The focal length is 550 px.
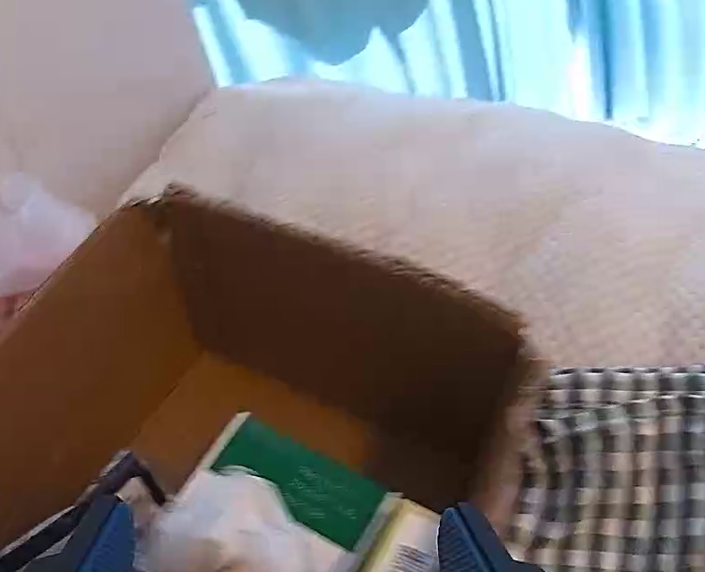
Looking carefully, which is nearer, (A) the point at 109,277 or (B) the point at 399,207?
(A) the point at 109,277

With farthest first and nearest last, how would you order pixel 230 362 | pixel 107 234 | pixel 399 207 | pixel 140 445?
1. pixel 399 207
2. pixel 230 362
3. pixel 140 445
4. pixel 107 234

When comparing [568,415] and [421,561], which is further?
[568,415]

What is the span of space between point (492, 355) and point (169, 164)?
540 millimetres

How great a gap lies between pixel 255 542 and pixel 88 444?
174 millimetres

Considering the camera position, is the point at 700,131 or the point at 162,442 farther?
the point at 700,131

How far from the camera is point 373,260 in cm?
24.8

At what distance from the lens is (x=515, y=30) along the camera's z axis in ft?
4.961

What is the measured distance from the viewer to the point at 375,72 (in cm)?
104.4

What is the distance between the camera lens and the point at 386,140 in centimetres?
52.3

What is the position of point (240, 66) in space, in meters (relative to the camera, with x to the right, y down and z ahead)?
(-0.183, -0.386, 0.895)

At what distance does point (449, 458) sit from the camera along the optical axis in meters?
0.307

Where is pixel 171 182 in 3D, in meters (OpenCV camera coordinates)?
(-0.210, -0.127, 0.624)

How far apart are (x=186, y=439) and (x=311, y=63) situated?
2.823 ft

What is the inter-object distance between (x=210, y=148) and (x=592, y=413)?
0.527m

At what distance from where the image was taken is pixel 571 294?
13.72 inches

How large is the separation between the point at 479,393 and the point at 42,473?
0.774 feet

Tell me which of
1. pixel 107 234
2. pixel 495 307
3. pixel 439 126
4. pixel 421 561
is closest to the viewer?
pixel 421 561

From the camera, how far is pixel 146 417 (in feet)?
1.119

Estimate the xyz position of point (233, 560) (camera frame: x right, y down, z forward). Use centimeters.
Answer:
(-3.8, 9.0, 16.3)

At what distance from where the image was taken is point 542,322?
34.2 cm

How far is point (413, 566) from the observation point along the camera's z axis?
0.615 ft

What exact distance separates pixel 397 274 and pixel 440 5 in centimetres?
113.0
